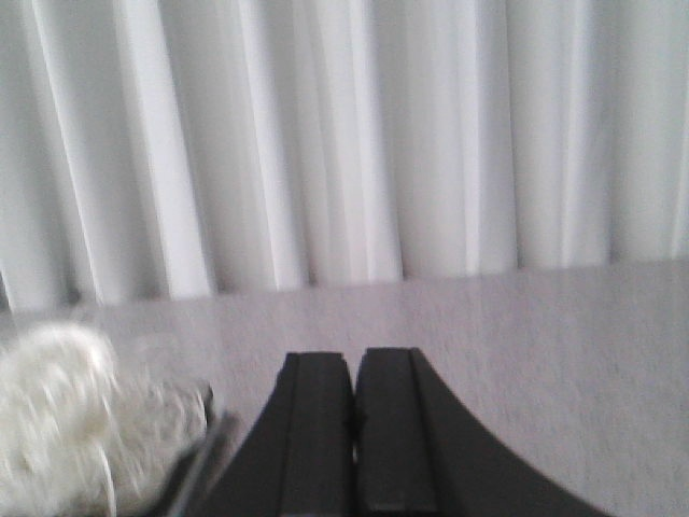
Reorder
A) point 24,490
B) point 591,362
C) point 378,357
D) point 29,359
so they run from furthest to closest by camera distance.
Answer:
point 591,362, point 29,359, point 24,490, point 378,357

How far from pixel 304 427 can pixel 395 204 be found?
65.8 centimetres

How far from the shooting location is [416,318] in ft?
1.984

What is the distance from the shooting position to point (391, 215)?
723 millimetres

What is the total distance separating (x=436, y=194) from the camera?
739 mm

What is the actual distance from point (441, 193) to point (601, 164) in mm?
204

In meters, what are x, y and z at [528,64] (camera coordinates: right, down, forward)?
(0.238, -0.231, 0.680)

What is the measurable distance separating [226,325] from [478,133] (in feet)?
1.318

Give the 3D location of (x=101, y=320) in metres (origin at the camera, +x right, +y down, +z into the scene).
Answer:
(-0.316, 0.098, 0.704)

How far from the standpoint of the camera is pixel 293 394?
92 mm

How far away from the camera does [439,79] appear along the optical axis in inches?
27.28

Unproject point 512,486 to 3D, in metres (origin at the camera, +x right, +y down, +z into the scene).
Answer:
(0.022, 0.030, 0.067)

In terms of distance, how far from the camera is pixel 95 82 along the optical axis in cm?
69.8

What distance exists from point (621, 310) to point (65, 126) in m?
0.704

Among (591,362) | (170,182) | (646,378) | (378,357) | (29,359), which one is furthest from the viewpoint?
(170,182)

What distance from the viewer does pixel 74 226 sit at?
2.527 feet

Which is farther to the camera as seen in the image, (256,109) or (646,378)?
(256,109)

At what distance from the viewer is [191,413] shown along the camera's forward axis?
390mm

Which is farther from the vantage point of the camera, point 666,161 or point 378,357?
point 666,161

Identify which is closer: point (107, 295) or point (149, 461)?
point (149, 461)

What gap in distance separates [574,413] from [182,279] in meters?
0.547

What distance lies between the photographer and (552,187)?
711mm

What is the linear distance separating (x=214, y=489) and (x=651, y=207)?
0.770 meters
